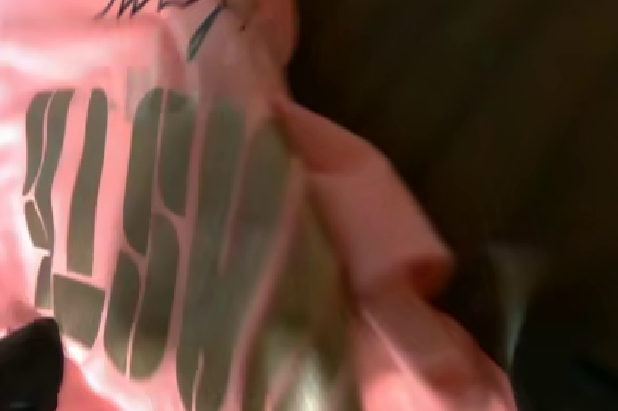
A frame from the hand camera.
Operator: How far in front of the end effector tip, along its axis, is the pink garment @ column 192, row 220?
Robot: 1.1 cm
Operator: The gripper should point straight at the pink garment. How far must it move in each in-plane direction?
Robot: 1.9 cm left / 2.6 cm up
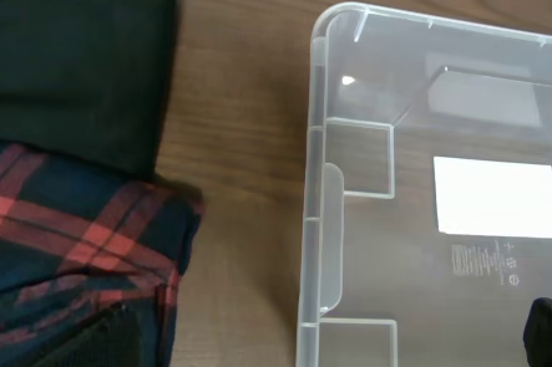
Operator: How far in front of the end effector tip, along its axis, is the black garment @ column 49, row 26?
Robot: 24.5 cm
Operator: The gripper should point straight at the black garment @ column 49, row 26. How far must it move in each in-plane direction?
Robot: 20.4 cm left / 4.2 cm up
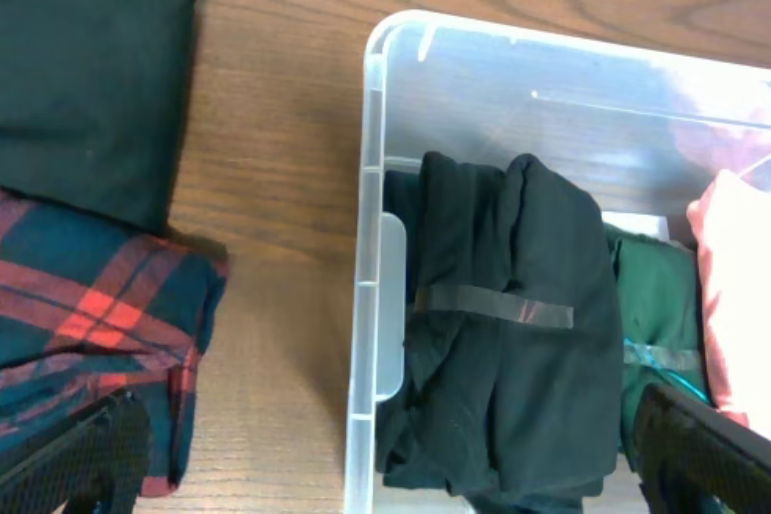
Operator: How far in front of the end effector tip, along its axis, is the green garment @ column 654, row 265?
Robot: 19.8 cm
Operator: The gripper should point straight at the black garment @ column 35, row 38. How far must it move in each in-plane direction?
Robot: 20.4 cm left / 4.4 cm up
